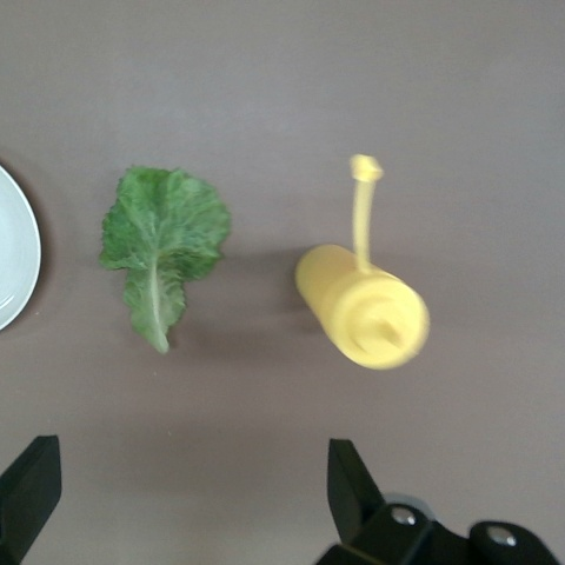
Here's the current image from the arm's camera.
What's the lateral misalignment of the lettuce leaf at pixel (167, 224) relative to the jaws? 45 millimeters to the left
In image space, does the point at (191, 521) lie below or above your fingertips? below
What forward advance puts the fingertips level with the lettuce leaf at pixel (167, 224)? 281 millimeters
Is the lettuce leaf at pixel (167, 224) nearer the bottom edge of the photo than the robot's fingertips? no
